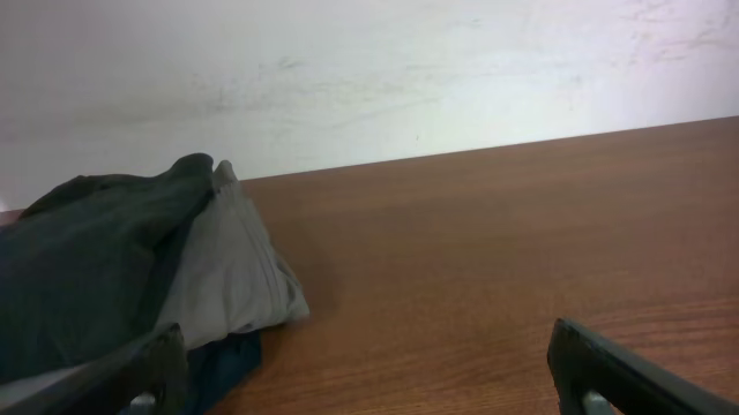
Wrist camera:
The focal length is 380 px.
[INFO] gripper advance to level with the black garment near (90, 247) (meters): 0.128
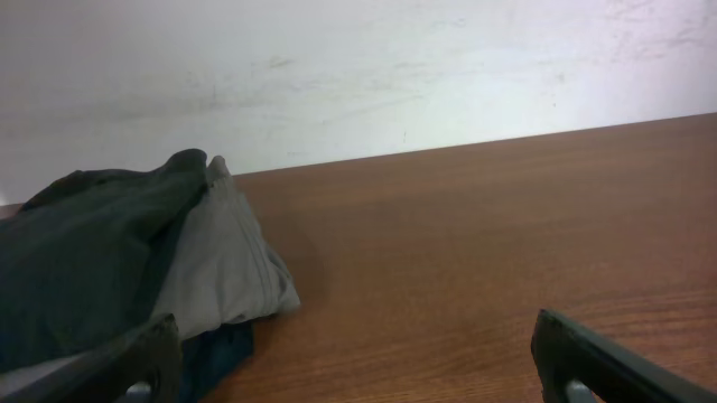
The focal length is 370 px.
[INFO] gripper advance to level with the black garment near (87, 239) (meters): 0.129
